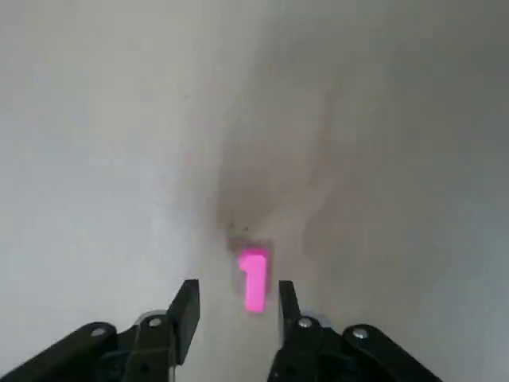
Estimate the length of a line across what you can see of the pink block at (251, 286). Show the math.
Physical size: about 3.6 cm
Endpoints: (250, 310), (254, 248)
Size in pixels = sqrt((254 - 250)^2 + (310 - 248)^2) = 62 px
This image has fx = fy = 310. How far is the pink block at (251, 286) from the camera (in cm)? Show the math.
Depth = focal length * physical size / size in pixels = 310 * 3.6 / 62 = 18.0 cm
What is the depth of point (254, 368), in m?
0.20
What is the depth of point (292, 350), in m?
0.09
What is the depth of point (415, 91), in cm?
15.9
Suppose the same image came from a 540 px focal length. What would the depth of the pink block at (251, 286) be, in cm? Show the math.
Depth = focal length * physical size / size in pixels = 540 * 3.6 / 62 = 31.4 cm
